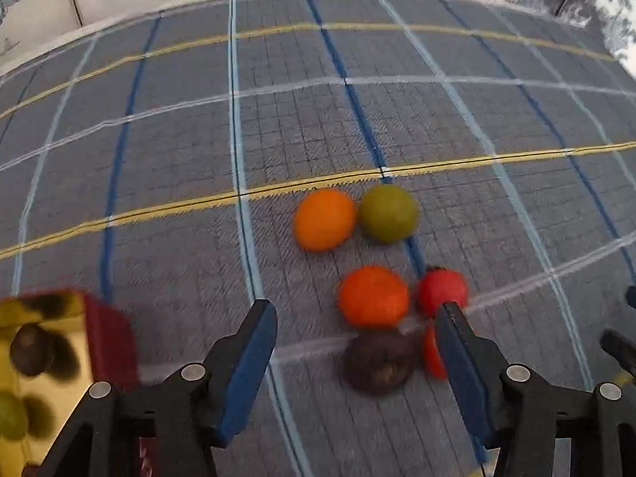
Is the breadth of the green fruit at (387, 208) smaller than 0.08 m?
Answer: yes
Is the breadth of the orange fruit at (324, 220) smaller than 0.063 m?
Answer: yes
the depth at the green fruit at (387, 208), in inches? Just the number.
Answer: 7.6
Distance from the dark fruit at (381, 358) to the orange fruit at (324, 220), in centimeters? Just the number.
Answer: 8.1
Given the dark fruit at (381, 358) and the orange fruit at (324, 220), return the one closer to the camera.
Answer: dark fruit
